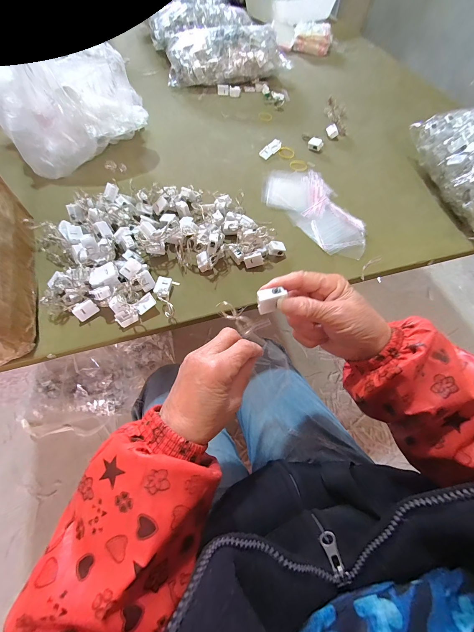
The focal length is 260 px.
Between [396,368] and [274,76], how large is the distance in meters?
0.835

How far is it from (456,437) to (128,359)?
2.751 feet

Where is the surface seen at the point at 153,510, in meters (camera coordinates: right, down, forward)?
(-0.057, 0.132, 0.175)

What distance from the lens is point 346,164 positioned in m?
0.537

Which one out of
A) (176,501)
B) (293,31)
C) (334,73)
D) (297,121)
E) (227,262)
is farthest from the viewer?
(293,31)

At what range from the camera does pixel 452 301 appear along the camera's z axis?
3.391ft

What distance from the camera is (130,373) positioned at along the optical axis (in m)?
0.853

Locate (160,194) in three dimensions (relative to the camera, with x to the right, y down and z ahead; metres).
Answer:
(-0.128, -0.204, 0.431)

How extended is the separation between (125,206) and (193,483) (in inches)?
15.72

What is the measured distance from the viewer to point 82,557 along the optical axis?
0.591 ft

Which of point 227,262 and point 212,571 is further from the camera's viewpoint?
point 227,262

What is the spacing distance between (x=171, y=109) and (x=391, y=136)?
525mm

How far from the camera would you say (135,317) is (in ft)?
1.126

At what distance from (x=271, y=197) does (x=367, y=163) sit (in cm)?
24.3

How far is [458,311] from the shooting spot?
3.295ft

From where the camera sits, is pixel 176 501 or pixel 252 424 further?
pixel 252 424

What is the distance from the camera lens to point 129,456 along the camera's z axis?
0.614 feet

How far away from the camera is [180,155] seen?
1.714 feet

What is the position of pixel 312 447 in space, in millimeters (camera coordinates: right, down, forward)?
(108, 190, 371)

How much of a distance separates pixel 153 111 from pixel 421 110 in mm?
643

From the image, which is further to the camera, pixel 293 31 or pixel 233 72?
pixel 293 31

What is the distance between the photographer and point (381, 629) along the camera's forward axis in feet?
0.453

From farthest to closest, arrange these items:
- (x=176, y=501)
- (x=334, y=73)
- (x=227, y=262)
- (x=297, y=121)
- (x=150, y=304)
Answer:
(x=334, y=73) > (x=297, y=121) > (x=227, y=262) > (x=150, y=304) > (x=176, y=501)
